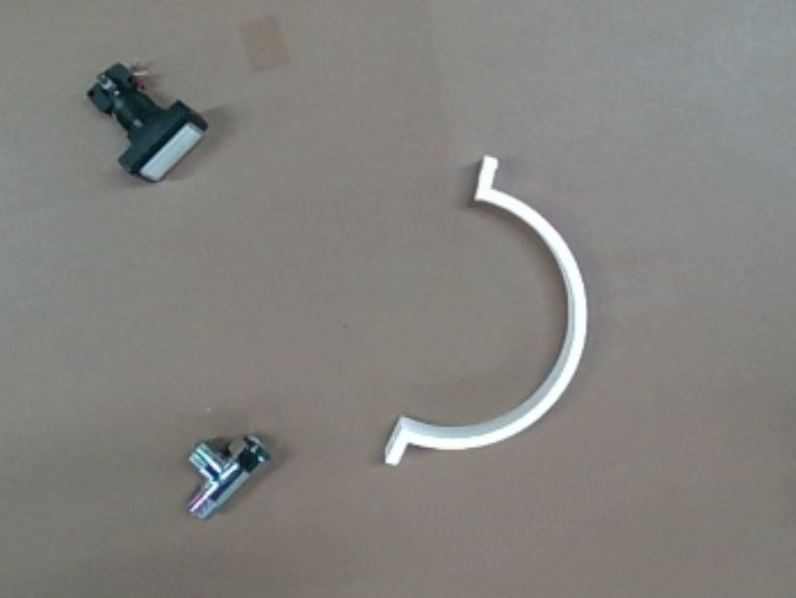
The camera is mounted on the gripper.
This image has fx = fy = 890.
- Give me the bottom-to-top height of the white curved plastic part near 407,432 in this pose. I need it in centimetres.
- 1.9 cm.
